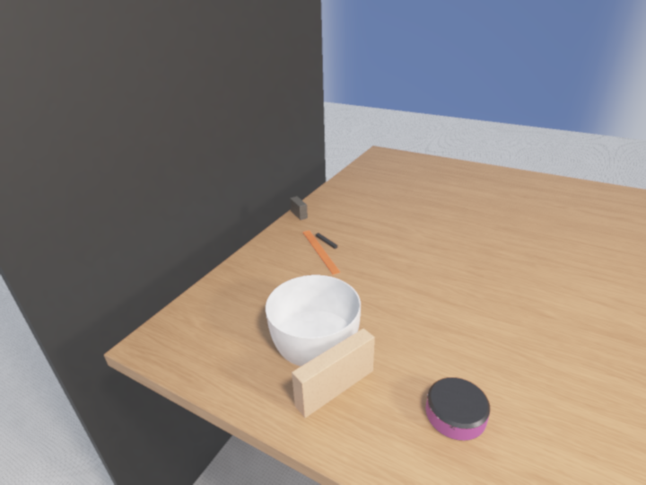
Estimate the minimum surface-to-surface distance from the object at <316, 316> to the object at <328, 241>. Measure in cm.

20.9 cm

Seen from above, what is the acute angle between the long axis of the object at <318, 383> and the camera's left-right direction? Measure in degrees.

38°

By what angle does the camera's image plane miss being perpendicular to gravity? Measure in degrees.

57°

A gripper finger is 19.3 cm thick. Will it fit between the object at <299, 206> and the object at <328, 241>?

no

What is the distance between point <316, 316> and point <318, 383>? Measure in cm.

20.2 cm

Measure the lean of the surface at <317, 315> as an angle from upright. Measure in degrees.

89°

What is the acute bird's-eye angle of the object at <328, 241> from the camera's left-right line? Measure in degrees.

52°

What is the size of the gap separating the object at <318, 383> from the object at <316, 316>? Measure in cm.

1.5 cm

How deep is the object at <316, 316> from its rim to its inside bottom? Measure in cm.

7.6 cm

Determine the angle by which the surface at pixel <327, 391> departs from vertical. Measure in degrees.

0°

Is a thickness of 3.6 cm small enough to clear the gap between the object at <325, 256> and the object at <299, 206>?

yes

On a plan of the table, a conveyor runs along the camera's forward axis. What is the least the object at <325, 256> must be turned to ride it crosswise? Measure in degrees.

68°

